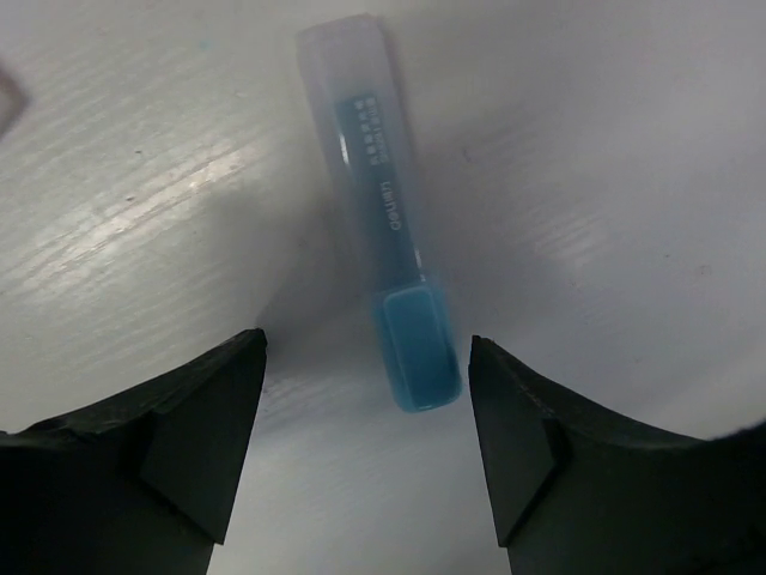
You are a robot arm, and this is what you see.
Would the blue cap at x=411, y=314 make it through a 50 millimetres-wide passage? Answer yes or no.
yes

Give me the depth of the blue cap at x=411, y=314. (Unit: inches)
5.5 inches

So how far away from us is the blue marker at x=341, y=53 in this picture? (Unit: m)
0.129 metres

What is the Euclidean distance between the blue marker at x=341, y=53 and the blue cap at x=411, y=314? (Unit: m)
0.076 metres

